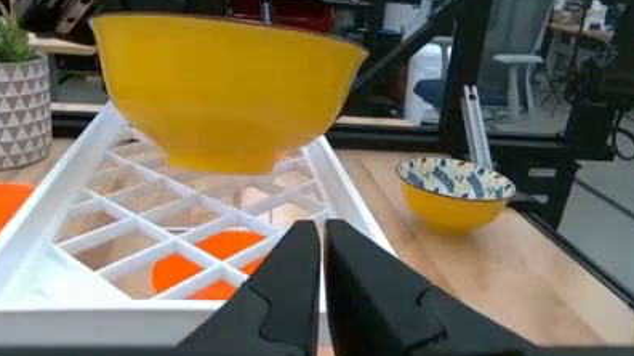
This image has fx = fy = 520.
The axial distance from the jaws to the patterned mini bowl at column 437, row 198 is 0.368 meters.
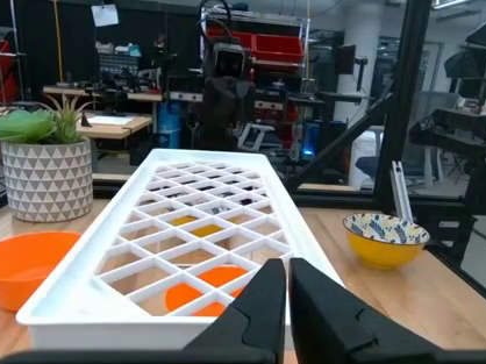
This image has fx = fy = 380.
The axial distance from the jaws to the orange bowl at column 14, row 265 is 0.286 meters.
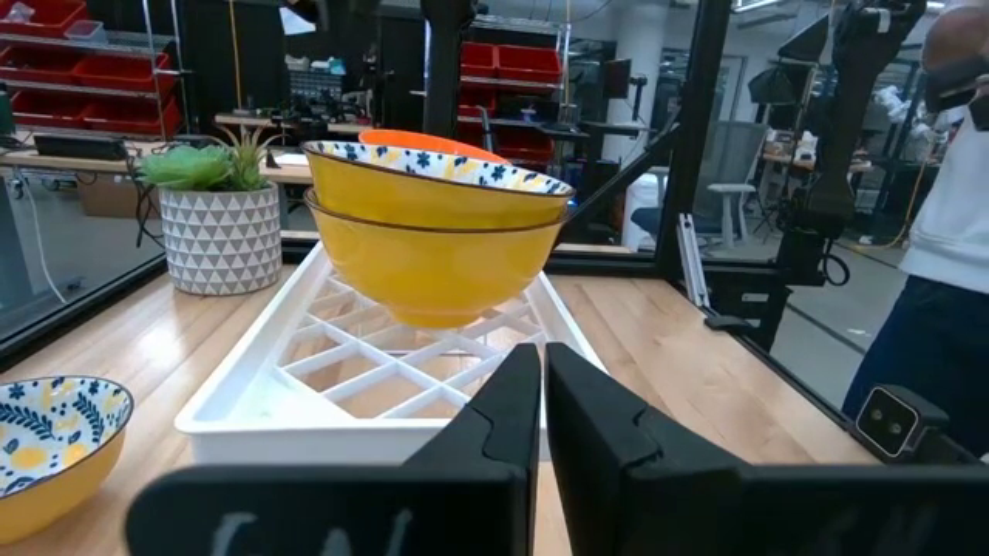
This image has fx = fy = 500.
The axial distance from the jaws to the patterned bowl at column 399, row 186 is 0.077 meters.
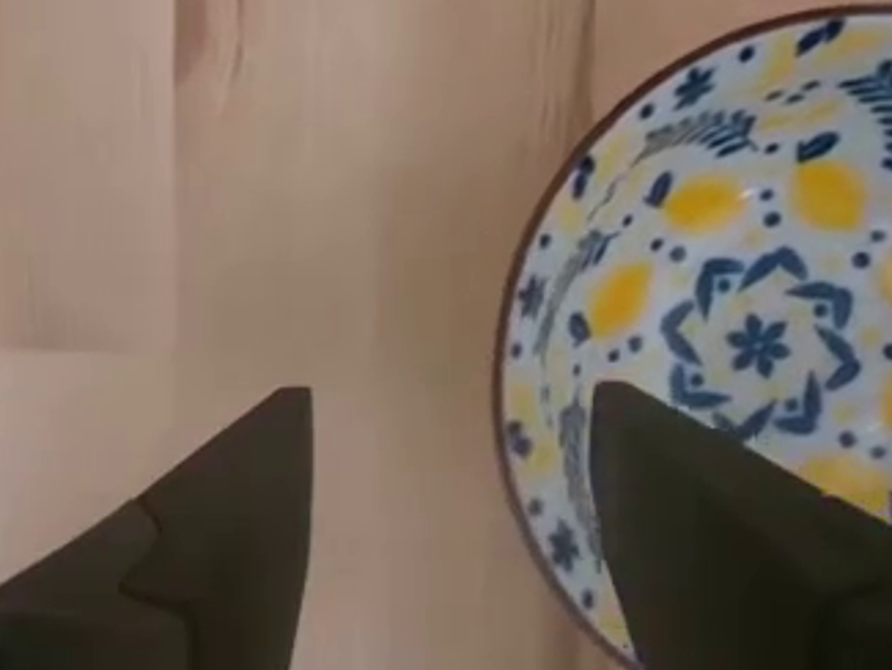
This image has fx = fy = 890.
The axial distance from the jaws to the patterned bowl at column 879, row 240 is 0.075 meters.
